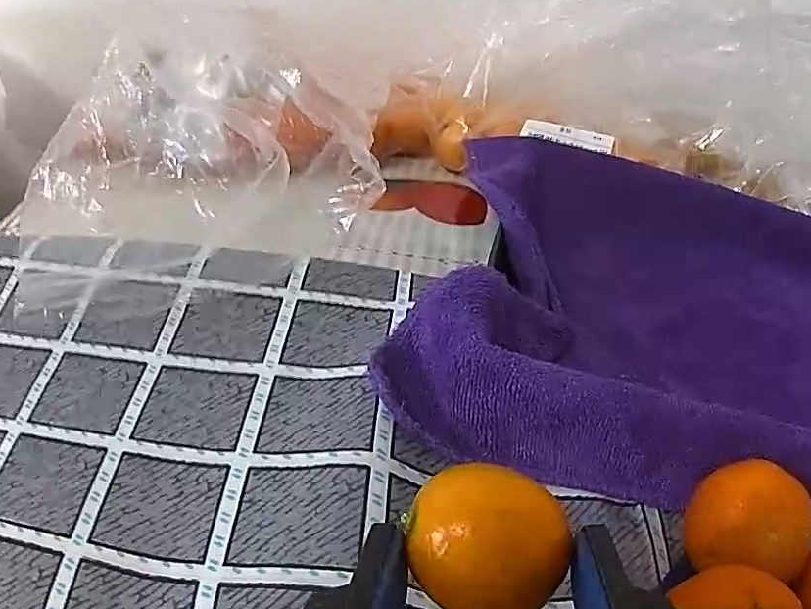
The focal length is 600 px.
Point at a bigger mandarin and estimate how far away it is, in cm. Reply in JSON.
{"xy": [489, 545], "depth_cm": 10.4}
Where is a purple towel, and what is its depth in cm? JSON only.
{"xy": [674, 329], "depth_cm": 24.9}
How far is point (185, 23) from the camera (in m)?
0.273
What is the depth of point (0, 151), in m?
0.319
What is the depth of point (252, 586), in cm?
13.6
